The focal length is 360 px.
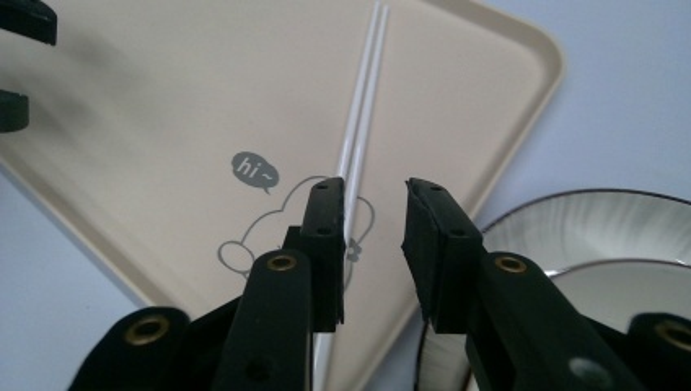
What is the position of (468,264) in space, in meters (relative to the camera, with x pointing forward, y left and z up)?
(0.071, -0.025, -0.014)

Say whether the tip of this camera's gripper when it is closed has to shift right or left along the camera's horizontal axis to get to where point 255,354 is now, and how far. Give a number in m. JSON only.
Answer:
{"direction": "left", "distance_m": 0.022}

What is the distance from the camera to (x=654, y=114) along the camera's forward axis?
0.690 ft

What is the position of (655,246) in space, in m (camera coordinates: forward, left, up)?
(0.162, -0.144, -0.024)

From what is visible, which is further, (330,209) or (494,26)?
(494,26)

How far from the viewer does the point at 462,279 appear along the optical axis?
71 millimetres

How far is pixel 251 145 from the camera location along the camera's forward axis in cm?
21.2

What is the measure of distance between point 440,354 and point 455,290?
77mm

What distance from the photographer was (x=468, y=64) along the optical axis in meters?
0.23

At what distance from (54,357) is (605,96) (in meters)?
0.34

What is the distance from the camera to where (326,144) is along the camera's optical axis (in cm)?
21.0

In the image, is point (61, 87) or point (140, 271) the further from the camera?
point (61, 87)

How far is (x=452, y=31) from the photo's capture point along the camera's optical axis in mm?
242

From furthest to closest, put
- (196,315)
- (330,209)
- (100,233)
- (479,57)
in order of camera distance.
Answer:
(479,57)
(100,233)
(196,315)
(330,209)

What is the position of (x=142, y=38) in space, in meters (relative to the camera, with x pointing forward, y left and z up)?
(0.255, 0.147, 0.114)

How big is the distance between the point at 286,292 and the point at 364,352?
11.2cm

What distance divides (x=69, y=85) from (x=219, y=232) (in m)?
0.16

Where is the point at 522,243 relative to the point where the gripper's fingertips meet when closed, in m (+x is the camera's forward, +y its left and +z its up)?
(0.050, -0.073, -0.016)

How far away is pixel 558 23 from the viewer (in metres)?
0.24

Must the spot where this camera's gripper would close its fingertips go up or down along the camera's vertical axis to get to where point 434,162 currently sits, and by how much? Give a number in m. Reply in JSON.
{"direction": "up", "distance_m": 0.025}

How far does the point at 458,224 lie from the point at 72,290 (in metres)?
0.20

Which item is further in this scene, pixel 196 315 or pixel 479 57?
pixel 479 57

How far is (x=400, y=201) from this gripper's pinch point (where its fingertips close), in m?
0.08

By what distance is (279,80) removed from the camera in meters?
0.23

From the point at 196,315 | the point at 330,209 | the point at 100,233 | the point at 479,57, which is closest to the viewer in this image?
the point at 330,209

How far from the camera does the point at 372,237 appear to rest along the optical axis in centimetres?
18.4

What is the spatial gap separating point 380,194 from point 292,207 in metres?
0.05
